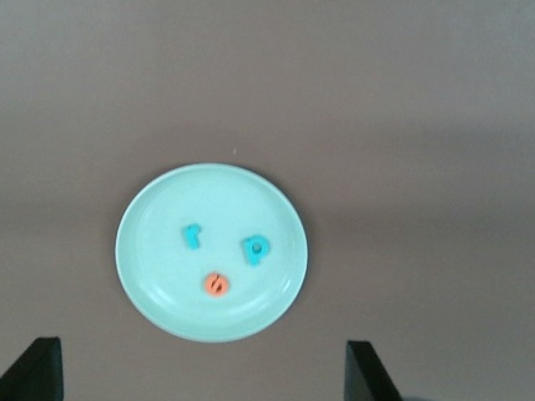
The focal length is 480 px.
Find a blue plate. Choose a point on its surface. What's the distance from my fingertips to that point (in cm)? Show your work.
Where the fingertips would meet: pixel (208, 351), depth ≈ 16.4 cm
Blue plate: pixel (210, 245), depth ≈ 51.7 cm
Forward = object depth - fingertip depth = 51.7 - 16.4 = 35.3 cm
Right of the fingertips ≈ -2.1 cm
Down from the fingertips ≈ 1.5 cm
Total distance = √(forward² + right² + down²) = √(35.3² + (-2.1)² + 1.5²) = 35.4 cm
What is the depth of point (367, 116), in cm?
47.9
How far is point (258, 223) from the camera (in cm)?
50.8
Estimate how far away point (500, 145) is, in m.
0.482
